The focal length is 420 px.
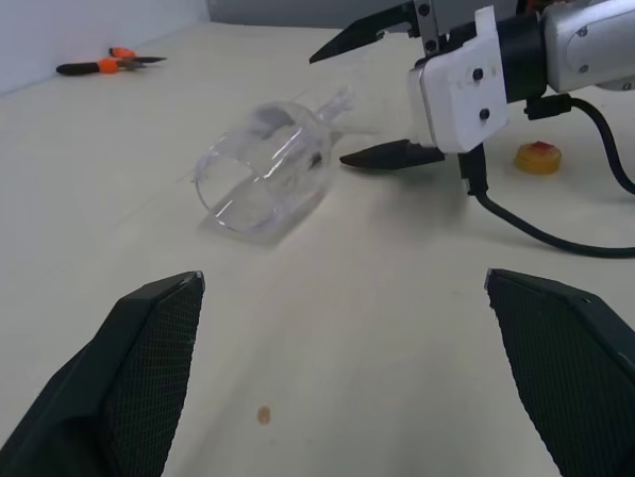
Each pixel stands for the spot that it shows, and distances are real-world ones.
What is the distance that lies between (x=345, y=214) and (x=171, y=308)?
221mm

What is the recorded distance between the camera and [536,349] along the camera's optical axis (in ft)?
0.27

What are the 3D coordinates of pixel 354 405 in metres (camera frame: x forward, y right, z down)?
(0.182, 0.016, 0.073)

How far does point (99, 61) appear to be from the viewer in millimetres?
651

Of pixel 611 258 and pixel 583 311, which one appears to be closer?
pixel 583 311

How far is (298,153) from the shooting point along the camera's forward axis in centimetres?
29.4

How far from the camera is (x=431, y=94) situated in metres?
0.21

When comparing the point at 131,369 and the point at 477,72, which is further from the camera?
the point at 477,72

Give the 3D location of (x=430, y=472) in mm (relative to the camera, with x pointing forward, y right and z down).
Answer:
(156, 42, 88)

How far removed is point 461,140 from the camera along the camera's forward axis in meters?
0.22

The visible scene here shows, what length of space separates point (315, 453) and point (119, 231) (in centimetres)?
21.4

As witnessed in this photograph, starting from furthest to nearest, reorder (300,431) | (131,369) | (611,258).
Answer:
1. (611,258)
2. (300,431)
3. (131,369)

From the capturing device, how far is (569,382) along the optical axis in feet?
0.24

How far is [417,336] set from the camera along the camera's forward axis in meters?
0.21

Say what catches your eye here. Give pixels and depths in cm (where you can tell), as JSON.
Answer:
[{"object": "wine glass", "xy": [258, 169]}, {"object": "small yellow cap", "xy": [536, 159], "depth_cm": 31.5}]

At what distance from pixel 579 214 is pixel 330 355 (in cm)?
19.3

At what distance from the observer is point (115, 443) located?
59mm

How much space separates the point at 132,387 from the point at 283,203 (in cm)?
23.6
